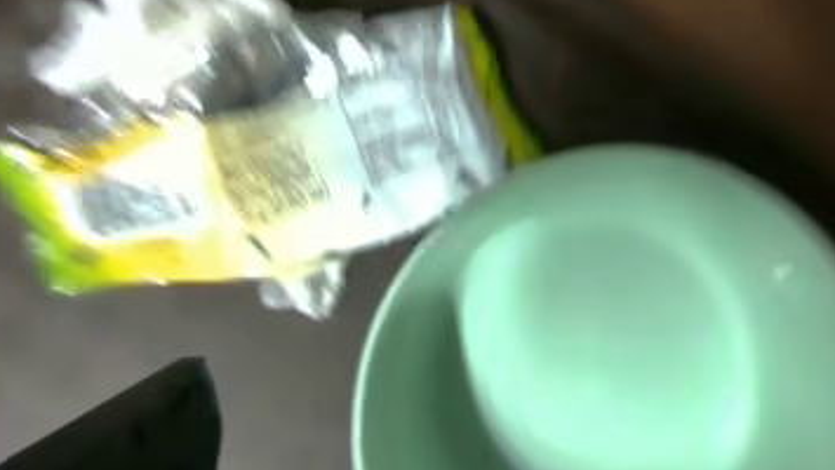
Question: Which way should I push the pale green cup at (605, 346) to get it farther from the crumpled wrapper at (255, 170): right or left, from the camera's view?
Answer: right

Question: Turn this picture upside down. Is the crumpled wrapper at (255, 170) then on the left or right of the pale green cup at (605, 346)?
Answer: right

